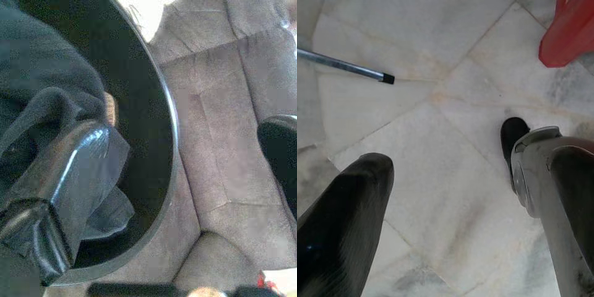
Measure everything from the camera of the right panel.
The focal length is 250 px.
Compute the depth of the metal rod seen at <325, 61> in camera coordinates. Measure in cm. Digits only.
52
Compute the depth of the point at <427, 282> in camera coordinates. Measure in cm. Digits only.
68
Compute the depth of the point at <493, 130> in camera coordinates. Measure in cm. Digits only.
62
Compute the depth of the point at <471, 109> in camera coordinates. Measure in cm. Digits only.
62
Compute the depth of the point at <562, 190> in camera coordinates. Measure in cm. Digits only.
9
